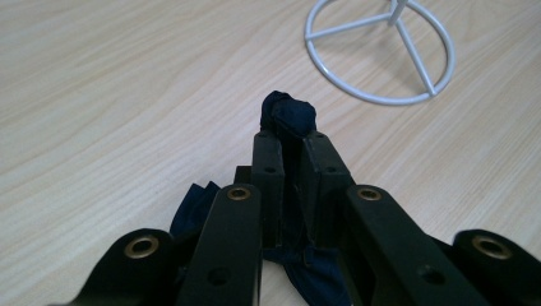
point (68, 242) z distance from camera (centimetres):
17
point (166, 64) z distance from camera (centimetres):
23
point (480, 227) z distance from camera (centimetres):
19
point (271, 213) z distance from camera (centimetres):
8
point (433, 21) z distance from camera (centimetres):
27
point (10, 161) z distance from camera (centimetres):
19
